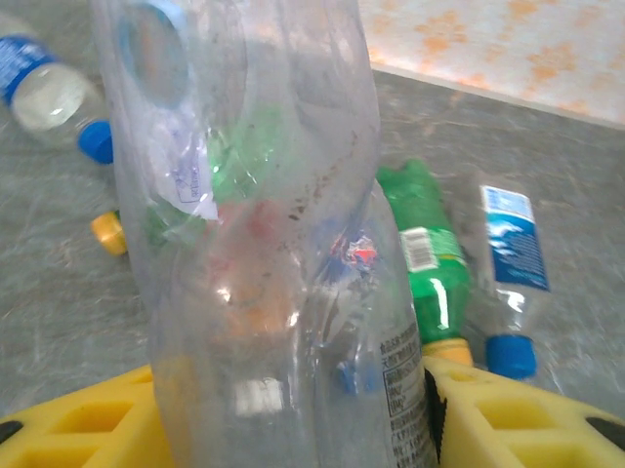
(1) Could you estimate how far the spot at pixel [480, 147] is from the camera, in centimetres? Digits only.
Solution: 41.2
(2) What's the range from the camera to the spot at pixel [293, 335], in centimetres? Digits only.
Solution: 6.0
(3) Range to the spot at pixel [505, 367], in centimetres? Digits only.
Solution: 25.1
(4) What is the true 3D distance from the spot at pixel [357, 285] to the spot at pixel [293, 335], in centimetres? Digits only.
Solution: 1.5
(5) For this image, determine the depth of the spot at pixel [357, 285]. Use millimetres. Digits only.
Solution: 68
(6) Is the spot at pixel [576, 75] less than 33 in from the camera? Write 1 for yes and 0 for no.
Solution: 1
